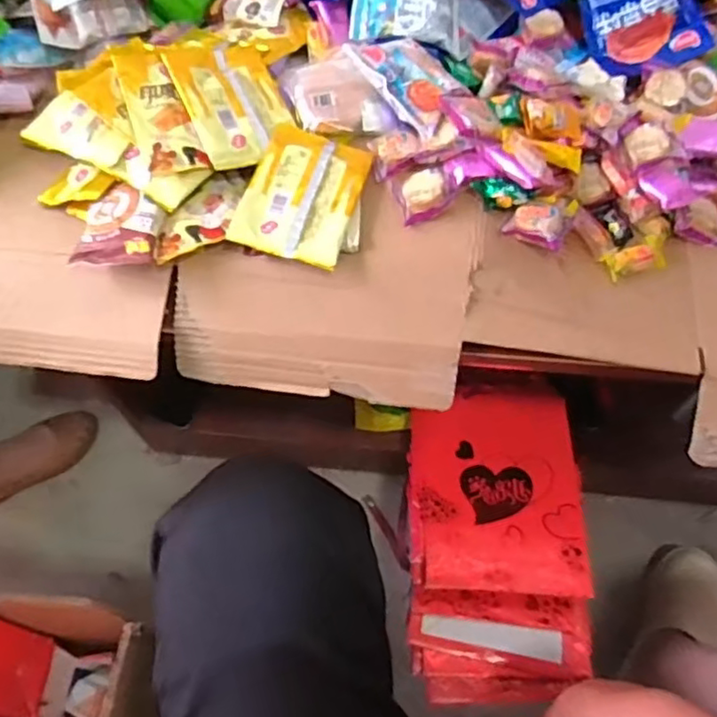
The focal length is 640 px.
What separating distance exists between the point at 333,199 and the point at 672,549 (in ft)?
2.237

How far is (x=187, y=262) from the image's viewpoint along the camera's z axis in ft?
2.008

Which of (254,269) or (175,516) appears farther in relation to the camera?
(254,269)

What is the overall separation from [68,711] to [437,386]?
541 millimetres

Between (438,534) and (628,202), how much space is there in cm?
41.8

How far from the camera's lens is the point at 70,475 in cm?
100.7

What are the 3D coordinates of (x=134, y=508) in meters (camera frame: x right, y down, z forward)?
(-0.360, 0.241, 1.025)

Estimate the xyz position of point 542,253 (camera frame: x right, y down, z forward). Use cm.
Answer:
(17.8, -10.1, 61.6)

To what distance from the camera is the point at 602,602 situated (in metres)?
0.902

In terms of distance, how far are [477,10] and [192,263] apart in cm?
44.4

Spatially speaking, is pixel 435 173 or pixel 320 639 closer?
pixel 320 639

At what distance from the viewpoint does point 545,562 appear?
0.737 m

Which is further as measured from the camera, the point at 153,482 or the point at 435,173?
the point at 153,482

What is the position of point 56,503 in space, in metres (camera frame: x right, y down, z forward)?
(-0.474, 0.228, 1.002)

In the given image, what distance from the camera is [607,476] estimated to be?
3.258ft

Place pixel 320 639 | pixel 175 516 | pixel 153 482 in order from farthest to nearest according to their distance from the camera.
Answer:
1. pixel 153 482
2. pixel 175 516
3. pixel 320 639

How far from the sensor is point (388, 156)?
2.078 ft

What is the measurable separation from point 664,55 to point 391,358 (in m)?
0.450

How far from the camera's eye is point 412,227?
0.605 m

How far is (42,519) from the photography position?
100.1cm

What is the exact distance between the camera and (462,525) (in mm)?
756

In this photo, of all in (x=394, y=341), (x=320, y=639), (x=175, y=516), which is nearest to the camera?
(x=320, y=639)

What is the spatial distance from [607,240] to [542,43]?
0.235 metres
